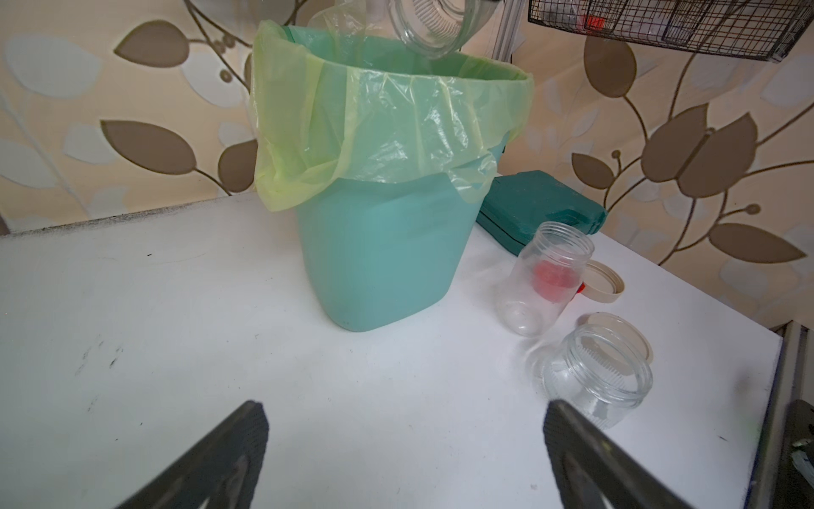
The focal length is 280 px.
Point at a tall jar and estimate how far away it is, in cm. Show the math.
Pixel: (544, 281)
Endpoints: (511, 330), (575, 228)
Span in pixels = sqrt((575 - 511)**2 + (330 - 228)**2) = 120 px
Actual span ~ 14.1 cm
Depth = focal length * actual span / span in pixels = 280 * 14.1 / 120 = 32.9 cm
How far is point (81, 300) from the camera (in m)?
0.324
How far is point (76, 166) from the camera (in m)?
0.407
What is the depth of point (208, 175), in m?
0.510
